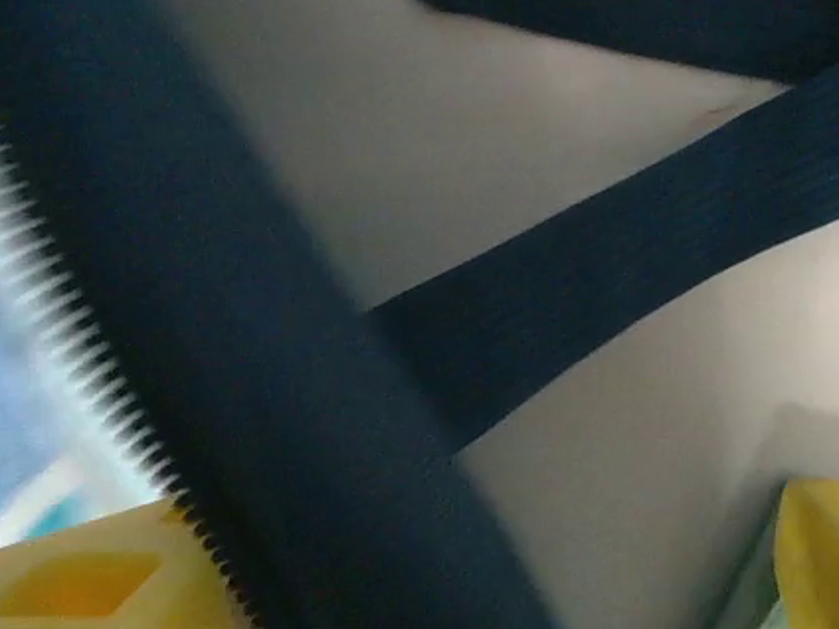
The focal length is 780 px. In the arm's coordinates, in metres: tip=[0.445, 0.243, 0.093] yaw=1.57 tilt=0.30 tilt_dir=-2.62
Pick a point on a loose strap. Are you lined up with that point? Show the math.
Loose strap: pixel (792, 216)
Where the gripper would land: (589, 344)
Gap right in the picture ≈ 0.038 m
Gap up in the picture ≈ 0.026 m
Picture right, in the arm's axes = (cos(yaw), sin(yaw)) = (cos(1.57), sin(1.57)) = (0.001, 1.000)
Picture up, in the arm's axes = (-sin(yaw), cos(yaw)) = (-1.000, 0.001)
Move = gap right × picture right + gap up × picture up = 0.038 × (0.001, 1.000) + 0.026 × (-1.000, 0.001) = (-0.026, 0.038) m
Goal = tip + move = (0.445, 0.243) + (-0.026, 0.038) = (0.419, 0.281) m
Distance to move = √((-0.026)² + 0.038²) = 0.046 m
Lined up (within 0.02 m)? 0.046 ≥ 0.02, so no
